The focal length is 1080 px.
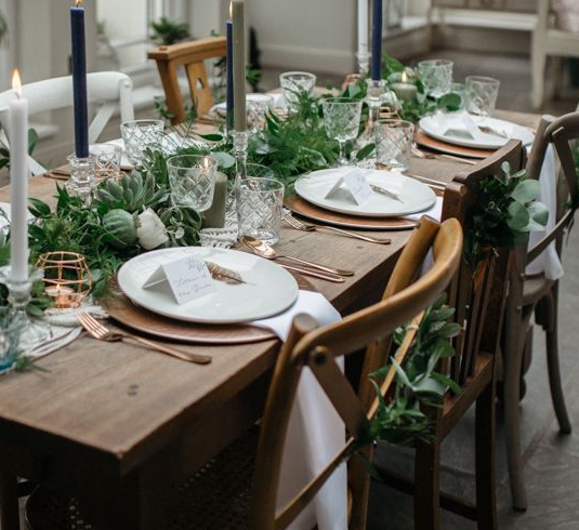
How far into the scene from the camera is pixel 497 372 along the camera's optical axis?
93.5 inches

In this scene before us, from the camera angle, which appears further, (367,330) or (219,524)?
(219,524)

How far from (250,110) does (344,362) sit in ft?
2.35

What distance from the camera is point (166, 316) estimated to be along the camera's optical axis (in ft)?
5.16

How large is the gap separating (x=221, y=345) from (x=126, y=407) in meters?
0.23

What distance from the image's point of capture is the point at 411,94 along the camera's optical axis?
115 inches

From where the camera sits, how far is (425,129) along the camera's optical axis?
2.76 m

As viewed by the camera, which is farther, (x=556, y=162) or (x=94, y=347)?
(x=556, y=162)

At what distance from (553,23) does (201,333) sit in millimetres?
5914

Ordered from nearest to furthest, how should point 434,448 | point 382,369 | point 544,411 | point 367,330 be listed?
point 367,330 < point 382,369 < point 434,448 < point 544,411

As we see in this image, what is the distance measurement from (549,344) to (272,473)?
161cm

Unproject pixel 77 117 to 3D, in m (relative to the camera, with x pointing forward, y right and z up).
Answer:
(1.68, -0.33, 0.23)

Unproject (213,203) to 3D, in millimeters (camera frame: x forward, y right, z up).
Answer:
(1928, -136, 110)

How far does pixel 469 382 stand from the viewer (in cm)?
206

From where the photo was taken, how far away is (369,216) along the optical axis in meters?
2.11

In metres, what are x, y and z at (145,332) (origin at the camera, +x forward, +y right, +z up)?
(1.52, -0.20, -0.10)

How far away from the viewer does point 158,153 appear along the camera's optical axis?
79.4 inches

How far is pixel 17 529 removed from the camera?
1.91 meters

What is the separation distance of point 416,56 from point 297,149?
6.33 metres

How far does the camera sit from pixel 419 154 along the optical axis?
263 cm

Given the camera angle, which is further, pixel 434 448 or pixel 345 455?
pixel 434 448

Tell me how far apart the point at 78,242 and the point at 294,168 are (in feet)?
2.29

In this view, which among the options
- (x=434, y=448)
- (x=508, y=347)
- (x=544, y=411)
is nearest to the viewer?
(x=434, y=448)
